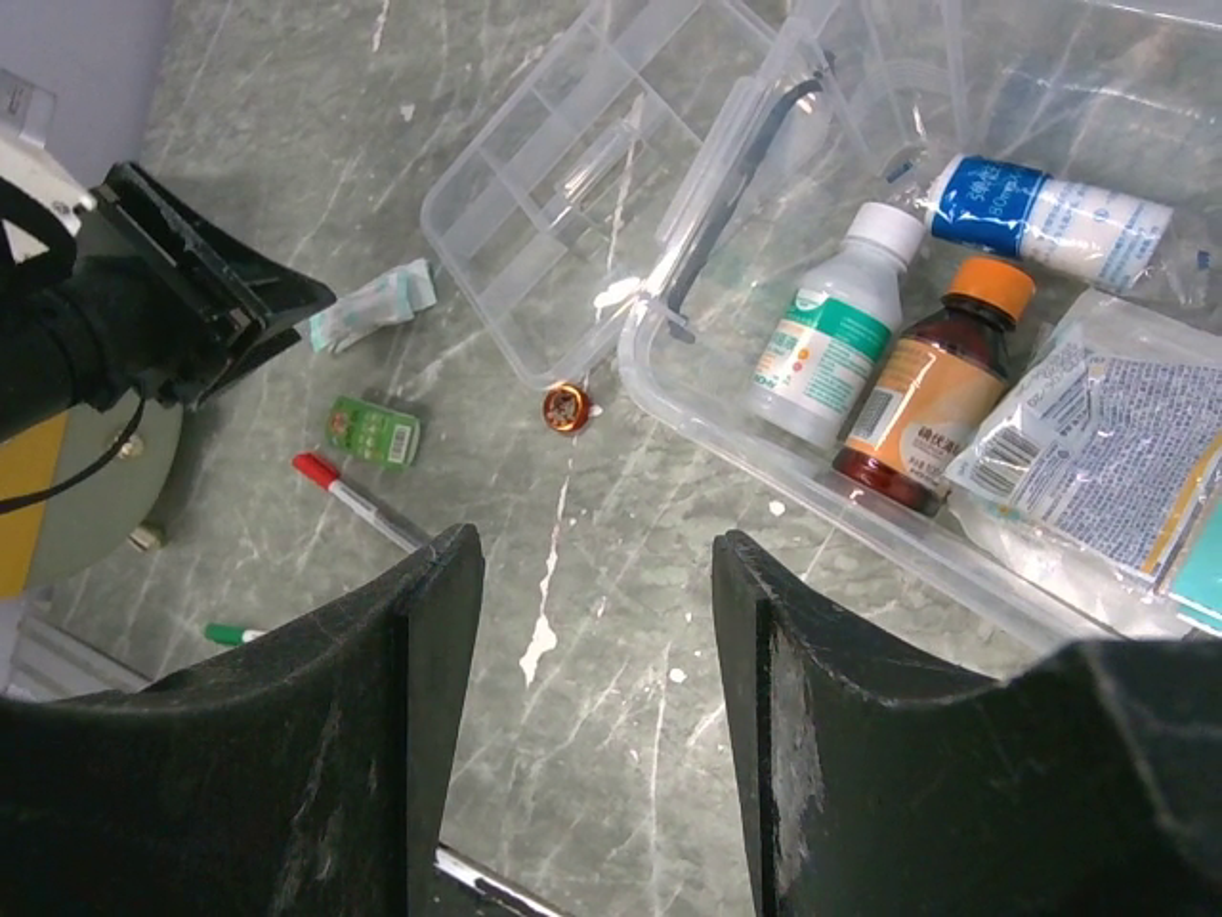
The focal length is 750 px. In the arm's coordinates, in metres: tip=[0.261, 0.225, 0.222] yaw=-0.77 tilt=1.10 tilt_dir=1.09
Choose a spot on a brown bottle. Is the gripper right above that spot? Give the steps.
Brown bottle: at (944, 377)
Where the gripper would land: (855, 551)
Gap right in the picture ≈ 0.046 m
Gap up in the picture ≈ 0.062 m
Picture right, in the arm's axes = (cos(yaw), sin(yaw)) = (cos(-0.77), sin(-0.77)) = (0.718, -0.696)
Picture up, in the arm's axes = (-sin(yaw), cos(yaw)) = (0.696, 0.718)
Move = gap right * picture right + gap up * picture up = 0.046 * (0.718, -0.696) + 0.062 * (0.696, 0.718) = (0.076, 0.013) m
Goal = tip + move = (0.261, 0.225) + (0.076, 0.013) = (0.337, 0.238) m
Length of the move = sqrt(0.076^2 + 0.013^2) = 0.077 m
Lined up (within 0.02 m)? 0.077 >= 0.02, so no
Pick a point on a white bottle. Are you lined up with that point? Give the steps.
White bottle: at (837, 325)
Where the gripper would land: (855, 551)
Gap right in the picture ≈ 0.008 m (measured parallel to the ground, though from here the point appears left of the landing spot)
Gap up in the picture ≈ 0.088 m
Picture right, in the arm's axes = (cos(yaw), sin(yaw)) = (cos(-0.77), sin(-0.77)) = (0.718, -0.696)
Picture up, in the arm's axes = (-sin(yaw), cos(yaw)) = (0.696, 0.718)
Move = gap right * picture right + gap up * picture up = 0.008 * (0.718, -0.696) + 0.088 * (0.696, 0.718) = (0.067, 0.058) m
Goal = tip + move = (0.261, 0.225) + (0.067, 0.058) = (0.328, 0.283) m
Length of the move = sqrt(0.067^2 + 0.058^2) = 0.089 m
Lined up (within 0.02 m)? 0.089 >= 0.02, so no
